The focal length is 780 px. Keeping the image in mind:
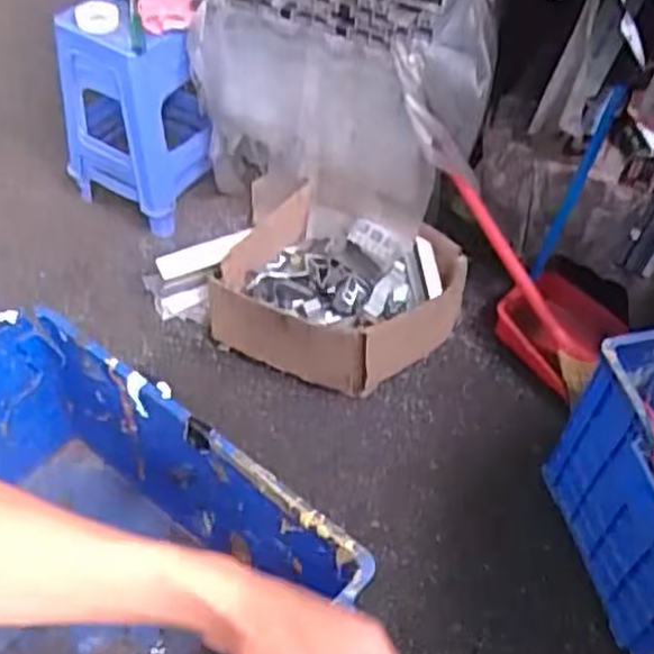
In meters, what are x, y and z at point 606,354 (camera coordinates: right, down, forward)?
(0.517, 0.053, 1.443)

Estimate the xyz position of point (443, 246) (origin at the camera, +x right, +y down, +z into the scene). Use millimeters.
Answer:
(298, -202, 2018)

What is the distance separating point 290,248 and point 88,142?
659 mm

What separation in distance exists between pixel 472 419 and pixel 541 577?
43.2cm

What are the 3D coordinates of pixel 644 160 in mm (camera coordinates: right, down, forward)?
(732, -381, 1823)

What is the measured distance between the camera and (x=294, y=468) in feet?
6.093

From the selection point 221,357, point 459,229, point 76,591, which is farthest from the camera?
point 459,229

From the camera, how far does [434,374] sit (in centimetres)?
212.9

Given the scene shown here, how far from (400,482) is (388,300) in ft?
1.486

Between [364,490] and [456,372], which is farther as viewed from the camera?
[456,372]

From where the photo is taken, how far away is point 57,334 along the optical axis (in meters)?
1.433

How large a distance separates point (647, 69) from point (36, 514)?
1.714 meters

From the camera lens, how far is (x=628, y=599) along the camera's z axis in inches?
57.28

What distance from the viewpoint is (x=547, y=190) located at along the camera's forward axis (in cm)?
185.1

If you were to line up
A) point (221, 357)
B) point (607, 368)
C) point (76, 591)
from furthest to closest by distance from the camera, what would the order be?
point (221, 357)
point (607, 368)
point (76, 591)

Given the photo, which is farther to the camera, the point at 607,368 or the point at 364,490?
the point at 364,490

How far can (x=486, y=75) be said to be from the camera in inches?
76.08

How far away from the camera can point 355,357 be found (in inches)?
72.78

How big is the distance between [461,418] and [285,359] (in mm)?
454

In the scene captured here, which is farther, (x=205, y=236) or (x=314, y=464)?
(x=205, y=236)

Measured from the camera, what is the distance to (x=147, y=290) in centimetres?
211.7

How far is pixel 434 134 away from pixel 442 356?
1.979 ft

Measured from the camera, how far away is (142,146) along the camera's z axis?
83.55 inches
